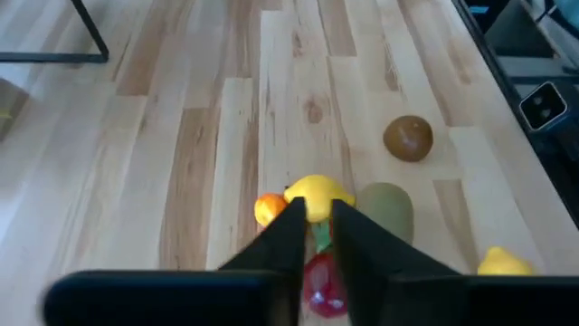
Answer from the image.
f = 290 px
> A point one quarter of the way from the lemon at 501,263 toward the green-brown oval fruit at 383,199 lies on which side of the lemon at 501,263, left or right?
left
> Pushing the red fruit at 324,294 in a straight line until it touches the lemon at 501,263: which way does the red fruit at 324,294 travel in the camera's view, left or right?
right
